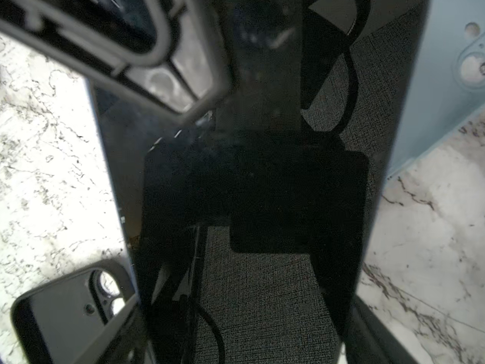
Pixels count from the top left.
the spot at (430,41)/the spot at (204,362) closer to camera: spot at (204,362)
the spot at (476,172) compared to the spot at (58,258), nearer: spot at (476,172)
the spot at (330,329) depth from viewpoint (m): 0.094
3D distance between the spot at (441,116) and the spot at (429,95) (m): 0.012
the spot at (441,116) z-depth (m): 0.138
